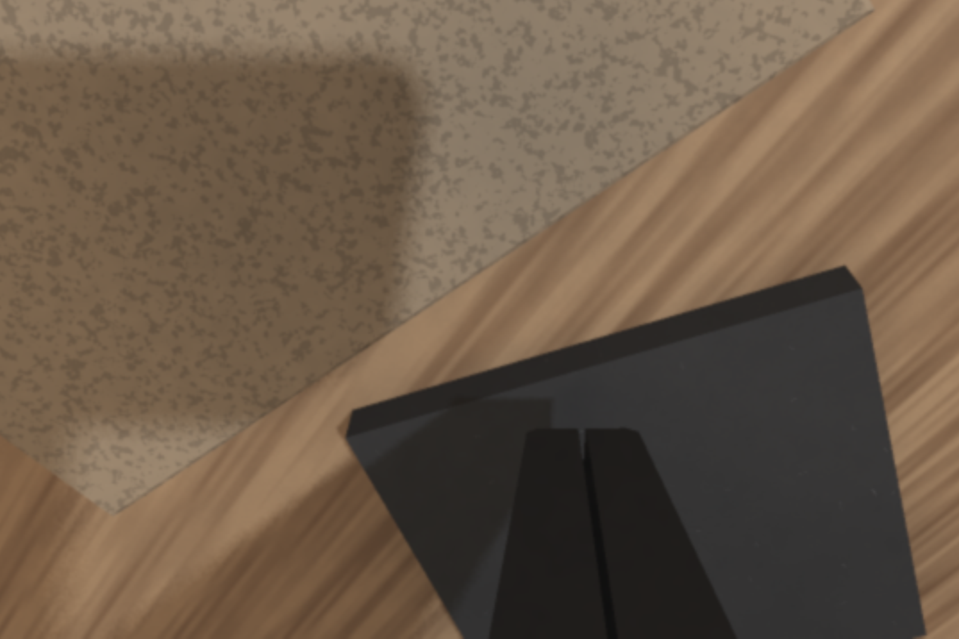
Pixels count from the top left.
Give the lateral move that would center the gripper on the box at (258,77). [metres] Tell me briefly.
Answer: 0.036m left, roughly.
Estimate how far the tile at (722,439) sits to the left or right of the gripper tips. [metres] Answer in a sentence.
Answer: It comes to 0.026m right.
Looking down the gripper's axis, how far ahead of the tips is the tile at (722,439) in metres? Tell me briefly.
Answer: 0.021m along the approach axis.
